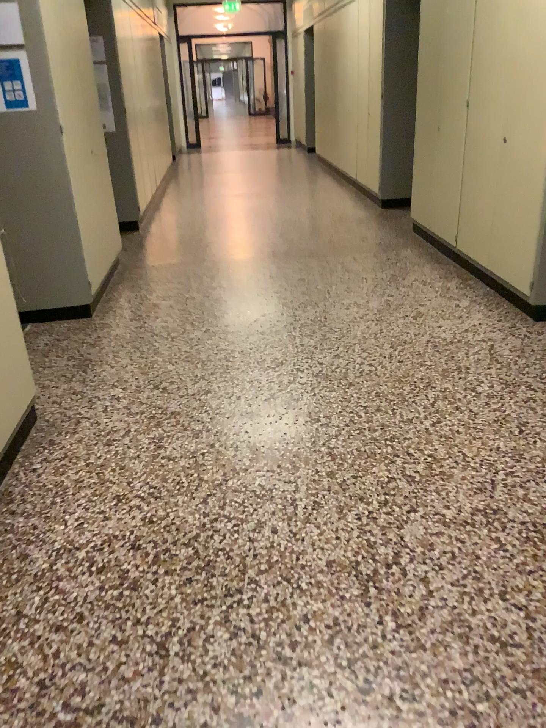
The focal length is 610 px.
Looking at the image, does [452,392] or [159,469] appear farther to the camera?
[452,392]

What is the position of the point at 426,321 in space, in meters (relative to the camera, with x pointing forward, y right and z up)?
(3.63, 0.93, 0.21)

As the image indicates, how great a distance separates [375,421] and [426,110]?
336 cm

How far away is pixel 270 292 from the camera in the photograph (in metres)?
4.27

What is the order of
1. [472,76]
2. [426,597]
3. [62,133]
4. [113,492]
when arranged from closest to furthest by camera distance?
1. [426,597]
2. [113,492]
3. [62,133]
4. [472,76]

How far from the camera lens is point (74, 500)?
2.20 m

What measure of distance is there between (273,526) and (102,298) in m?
2.76

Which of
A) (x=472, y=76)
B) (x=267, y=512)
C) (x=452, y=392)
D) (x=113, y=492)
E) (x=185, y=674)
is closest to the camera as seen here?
(x=185, y=674)

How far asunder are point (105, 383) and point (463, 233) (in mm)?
2771

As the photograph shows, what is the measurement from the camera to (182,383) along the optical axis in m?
3.02

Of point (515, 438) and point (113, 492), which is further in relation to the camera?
point (515, 438)

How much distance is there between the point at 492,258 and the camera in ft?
12.9

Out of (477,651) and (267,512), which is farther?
(267,512)

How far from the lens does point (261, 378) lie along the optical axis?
304cm

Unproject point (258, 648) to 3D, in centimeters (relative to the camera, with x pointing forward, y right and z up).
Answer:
(159, -3, -77)

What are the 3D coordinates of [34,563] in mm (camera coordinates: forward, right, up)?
(1912, -751, -654)

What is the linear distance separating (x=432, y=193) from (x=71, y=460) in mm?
3692

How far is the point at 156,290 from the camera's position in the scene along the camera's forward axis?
443 centimetres

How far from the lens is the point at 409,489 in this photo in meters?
2.18

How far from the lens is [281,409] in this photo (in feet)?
9.01

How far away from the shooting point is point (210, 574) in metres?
1.84

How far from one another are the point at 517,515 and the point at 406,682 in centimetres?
77

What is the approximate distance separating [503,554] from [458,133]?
3.37 metres
